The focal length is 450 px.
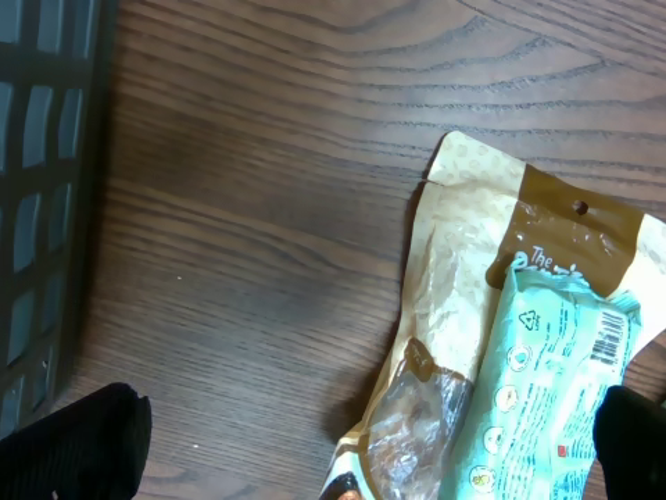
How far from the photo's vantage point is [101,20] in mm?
180

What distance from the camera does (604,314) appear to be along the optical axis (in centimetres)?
20.6

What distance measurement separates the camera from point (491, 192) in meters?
0.212

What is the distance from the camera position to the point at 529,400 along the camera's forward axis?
199 millimetres

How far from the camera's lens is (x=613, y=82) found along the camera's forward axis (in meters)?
0.208

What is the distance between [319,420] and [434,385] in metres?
0.081

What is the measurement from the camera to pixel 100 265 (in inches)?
9.50

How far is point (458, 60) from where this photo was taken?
208mm

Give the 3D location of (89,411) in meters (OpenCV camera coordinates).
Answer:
(-0.042, 0.028, 0.080)

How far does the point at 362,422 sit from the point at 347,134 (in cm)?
15.0

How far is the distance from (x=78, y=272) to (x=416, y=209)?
0.565ft

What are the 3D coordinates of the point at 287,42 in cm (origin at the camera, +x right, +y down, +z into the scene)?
(-2.1, -9.6, 20.9)

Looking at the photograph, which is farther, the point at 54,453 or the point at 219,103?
the point at 219,103

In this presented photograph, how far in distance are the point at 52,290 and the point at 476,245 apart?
0.602 feet

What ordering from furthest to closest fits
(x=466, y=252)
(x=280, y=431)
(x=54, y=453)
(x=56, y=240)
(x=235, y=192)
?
(x=280, y=431) > (x=235, y=192) > (x=466, y=252) > (x=56, y=240) > (x=54, y=453)

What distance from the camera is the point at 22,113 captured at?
0.138m

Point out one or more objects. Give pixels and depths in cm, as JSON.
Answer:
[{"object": "brown snack bag", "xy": [468, 320], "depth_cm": 20.9}, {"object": "teal packet", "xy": [550, 389], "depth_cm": 20.0}]

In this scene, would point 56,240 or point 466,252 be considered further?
point 466,252
